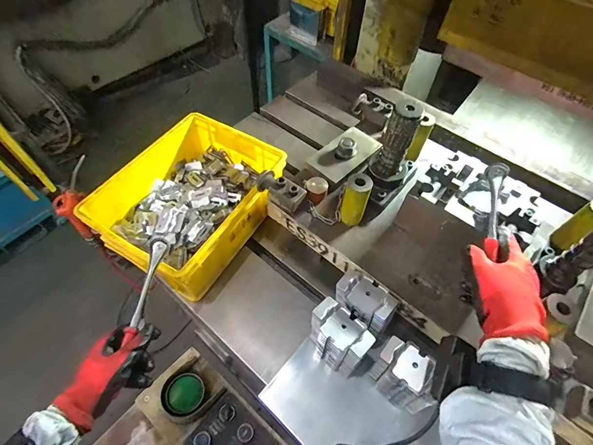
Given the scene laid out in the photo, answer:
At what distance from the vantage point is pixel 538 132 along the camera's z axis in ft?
3.554

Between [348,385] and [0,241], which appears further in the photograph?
[0,241]

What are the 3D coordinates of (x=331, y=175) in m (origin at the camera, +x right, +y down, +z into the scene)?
(0.069, -0.093, 0.647)

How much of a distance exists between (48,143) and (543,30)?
273.5 cm

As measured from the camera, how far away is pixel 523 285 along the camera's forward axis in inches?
13.26

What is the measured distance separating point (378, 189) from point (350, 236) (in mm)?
102

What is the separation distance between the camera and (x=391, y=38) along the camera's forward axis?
1.068 feet

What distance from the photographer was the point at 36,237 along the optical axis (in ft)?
6.313

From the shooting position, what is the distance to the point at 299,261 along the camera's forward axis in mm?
723

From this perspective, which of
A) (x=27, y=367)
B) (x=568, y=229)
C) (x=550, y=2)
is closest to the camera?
(x=550, y=2)

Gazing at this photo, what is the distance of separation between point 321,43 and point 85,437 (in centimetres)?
186.3

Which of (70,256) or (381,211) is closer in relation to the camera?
(381,211)

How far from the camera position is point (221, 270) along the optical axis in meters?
0.659

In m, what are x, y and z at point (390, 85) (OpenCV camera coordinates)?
(0.272, -0.397, 0.955)

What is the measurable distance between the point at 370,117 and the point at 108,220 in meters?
0.602

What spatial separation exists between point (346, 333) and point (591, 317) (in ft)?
1.199

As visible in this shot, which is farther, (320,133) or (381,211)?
(320,133)

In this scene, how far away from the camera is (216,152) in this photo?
0.793 metres

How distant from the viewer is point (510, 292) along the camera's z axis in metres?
0.330

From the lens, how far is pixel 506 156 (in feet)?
2.555

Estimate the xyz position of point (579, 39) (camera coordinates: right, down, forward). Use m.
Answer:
(0.223, -0.144, 0.260)

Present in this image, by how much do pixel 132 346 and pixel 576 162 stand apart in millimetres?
1283

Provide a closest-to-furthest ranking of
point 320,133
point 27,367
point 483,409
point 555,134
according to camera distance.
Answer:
point 483,409 → point 320,133 → point 555,134 → point 27,367
